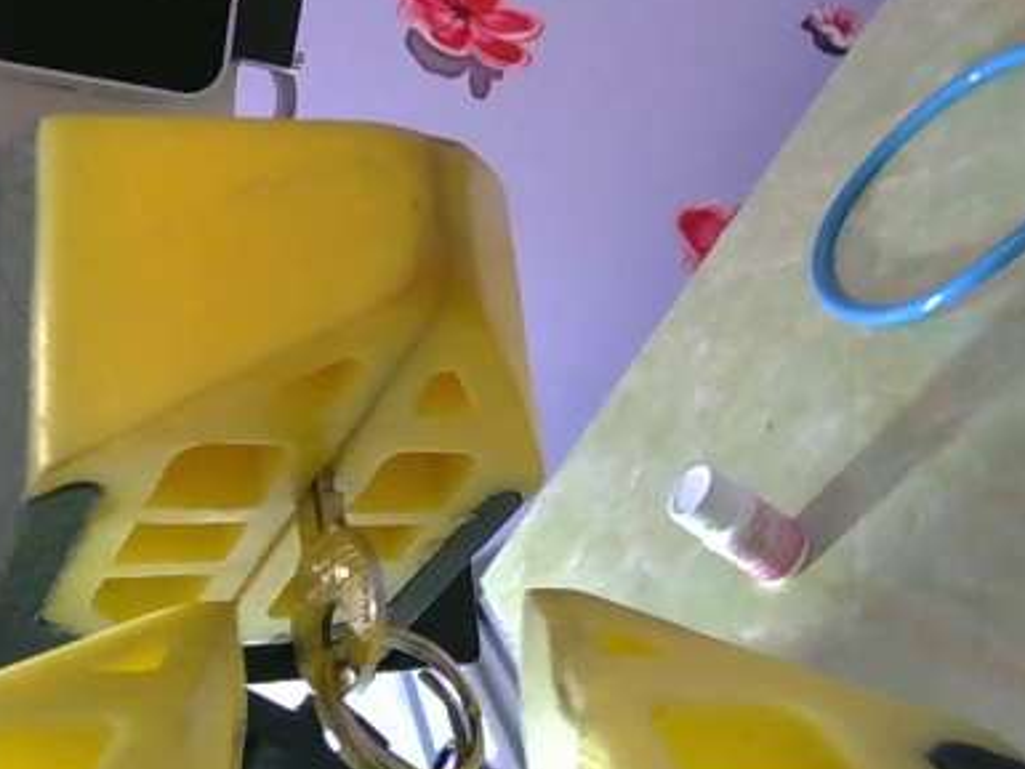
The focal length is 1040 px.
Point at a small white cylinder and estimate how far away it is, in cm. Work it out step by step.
Pixel: (736, 522)
Edges: (677, 483), (801, 565)
Apparent size = √((801 − 677)² + (565 − 483)²) = 149 px
Physical size ≈ 5.8 cm
Distance from the camera = focal length × physical size / apparent size = 1040 × 5.8 / 149 = 40.5 cm
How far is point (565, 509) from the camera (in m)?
0.638
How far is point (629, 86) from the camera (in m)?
0.750
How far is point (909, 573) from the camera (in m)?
0.363
